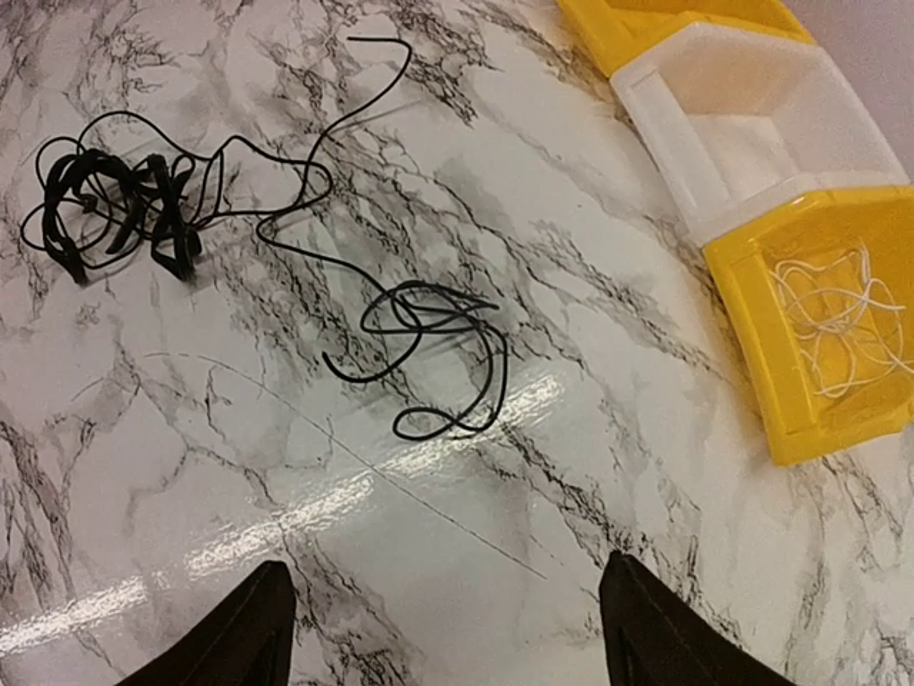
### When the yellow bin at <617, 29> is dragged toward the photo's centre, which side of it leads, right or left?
left

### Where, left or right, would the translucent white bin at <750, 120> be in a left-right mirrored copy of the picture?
left

